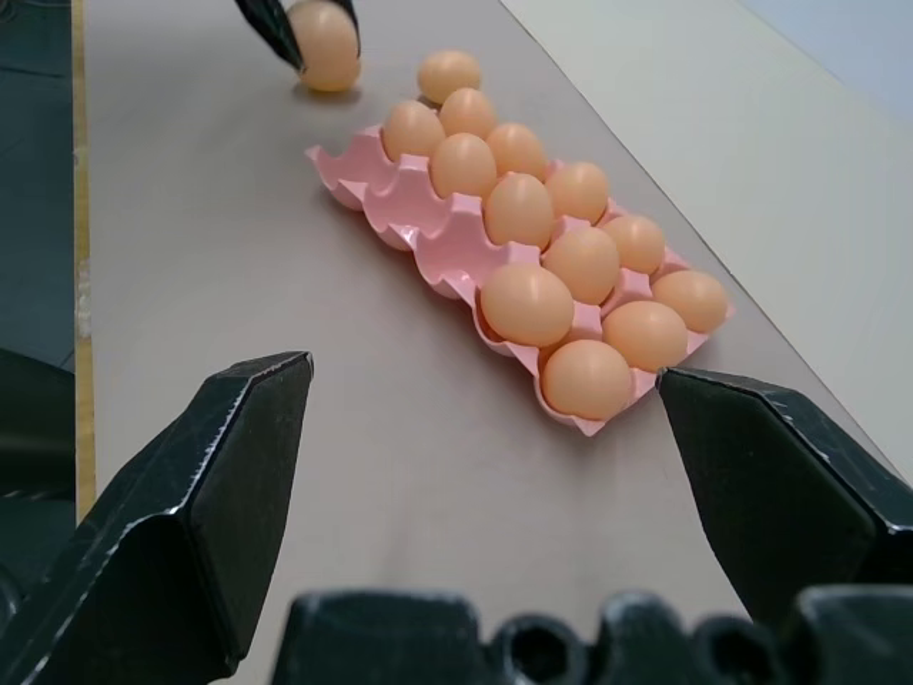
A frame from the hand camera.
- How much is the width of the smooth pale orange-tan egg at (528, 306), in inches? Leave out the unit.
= 1.8
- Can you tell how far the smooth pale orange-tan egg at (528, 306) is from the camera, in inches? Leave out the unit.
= 10.4
